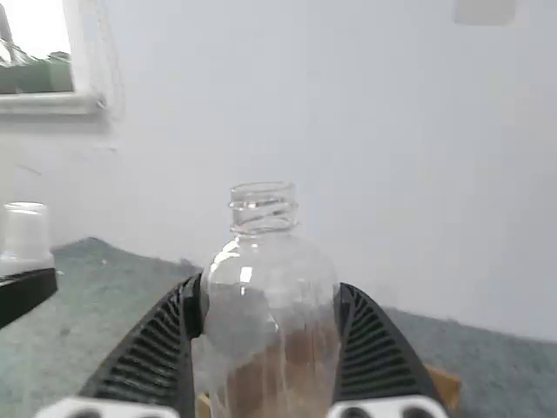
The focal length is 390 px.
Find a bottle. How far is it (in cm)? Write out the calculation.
Location: (270, 287)
Endpoints: (202, 300), (334, 300)
Size in the image = 334 − 202 = 132 px
Actual size ≈ 4.0 cm
Distance = focal length × actual size ÷ size in the image = 390 × 4.0 ÷ 132 = 11.8 cm
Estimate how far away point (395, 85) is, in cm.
45.9
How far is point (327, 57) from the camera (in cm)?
48.4
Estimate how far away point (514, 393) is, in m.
0.350
